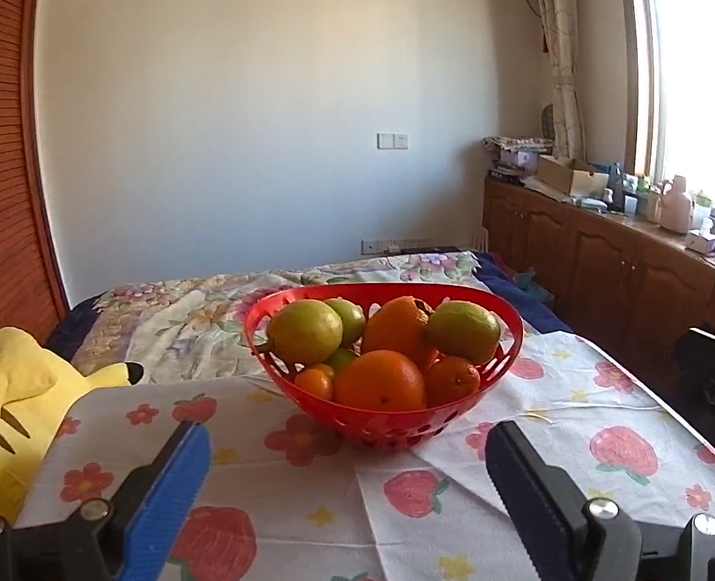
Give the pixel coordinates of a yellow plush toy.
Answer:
(3, 401)

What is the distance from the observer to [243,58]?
5.679 feet

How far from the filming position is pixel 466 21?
1882 millimetres

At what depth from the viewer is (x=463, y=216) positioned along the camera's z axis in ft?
7.776

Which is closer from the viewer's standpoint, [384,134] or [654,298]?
[654,298]

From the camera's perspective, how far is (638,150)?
1548 mm

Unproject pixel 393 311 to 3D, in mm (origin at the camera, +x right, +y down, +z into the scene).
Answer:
(35, 20, 389)

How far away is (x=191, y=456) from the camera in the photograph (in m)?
0.098

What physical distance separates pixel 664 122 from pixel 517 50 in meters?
0.994

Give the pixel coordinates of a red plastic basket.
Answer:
(504, 359)

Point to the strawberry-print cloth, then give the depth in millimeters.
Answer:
[419,539], 249 millimeters

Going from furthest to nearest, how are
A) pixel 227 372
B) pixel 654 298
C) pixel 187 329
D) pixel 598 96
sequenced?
pixel 598 96 > pixel 654 298 > pixel 187 329 > pixel 227 372

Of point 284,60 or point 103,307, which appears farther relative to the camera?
point 284,60

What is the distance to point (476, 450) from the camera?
0.333 metres

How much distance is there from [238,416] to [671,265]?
4.751 feet

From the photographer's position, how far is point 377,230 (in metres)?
2.284

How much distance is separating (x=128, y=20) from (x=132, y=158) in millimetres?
773

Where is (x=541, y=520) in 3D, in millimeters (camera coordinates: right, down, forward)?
(42, 51, 73)

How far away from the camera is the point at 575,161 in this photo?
1821 millimetres

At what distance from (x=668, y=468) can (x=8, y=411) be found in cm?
85.5
